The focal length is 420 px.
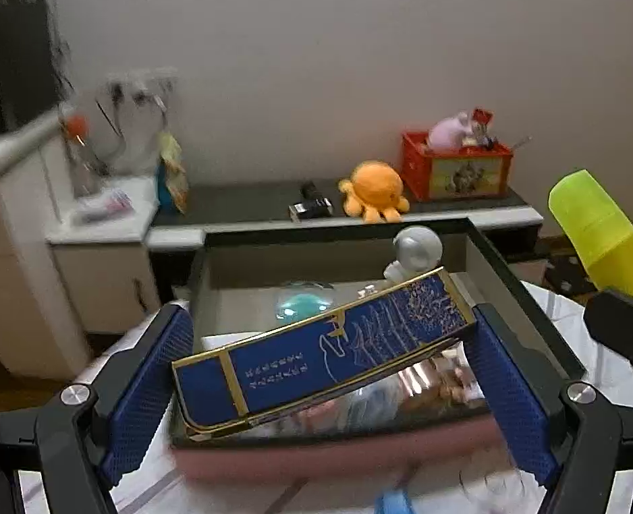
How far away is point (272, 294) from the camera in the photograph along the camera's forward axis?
1.328ft

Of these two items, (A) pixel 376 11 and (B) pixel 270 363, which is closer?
(B) pixel 270 363

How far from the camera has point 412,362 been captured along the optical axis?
10.3 cm

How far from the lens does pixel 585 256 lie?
0.110 metres

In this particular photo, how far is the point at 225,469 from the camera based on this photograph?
231 millimetres

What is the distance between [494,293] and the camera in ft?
1.194

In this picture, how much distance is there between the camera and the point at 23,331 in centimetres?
97.3

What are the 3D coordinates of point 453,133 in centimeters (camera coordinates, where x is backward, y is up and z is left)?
(-117.7, 36.7, -42.0)

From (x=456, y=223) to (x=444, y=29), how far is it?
40.87 inches

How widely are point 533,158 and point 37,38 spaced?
70.19 inches

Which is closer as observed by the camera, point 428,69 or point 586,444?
point 586,444

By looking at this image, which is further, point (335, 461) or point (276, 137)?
point (276, 137)

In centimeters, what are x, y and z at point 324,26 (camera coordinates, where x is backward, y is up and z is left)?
(-111.1, 68.8, -2.3)

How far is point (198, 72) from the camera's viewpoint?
114.5cm

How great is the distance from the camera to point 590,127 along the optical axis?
1396mm

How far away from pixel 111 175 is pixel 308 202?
27.31 inches

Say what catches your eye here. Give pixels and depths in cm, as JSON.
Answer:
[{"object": "blue box", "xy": [321, 354], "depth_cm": 10.0}, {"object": "open tray", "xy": [509, 285], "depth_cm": 34.1}]

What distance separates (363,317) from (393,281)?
28.9cm
